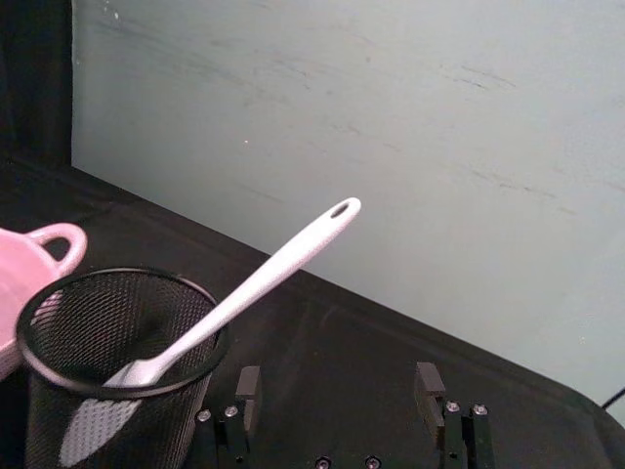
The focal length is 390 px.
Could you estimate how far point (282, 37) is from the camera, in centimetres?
66.2 cm
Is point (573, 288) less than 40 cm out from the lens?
No
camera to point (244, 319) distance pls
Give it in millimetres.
378 mm
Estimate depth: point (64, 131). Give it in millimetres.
860 mm
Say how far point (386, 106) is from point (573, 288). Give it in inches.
17.9 in
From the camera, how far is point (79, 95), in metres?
0.840 m
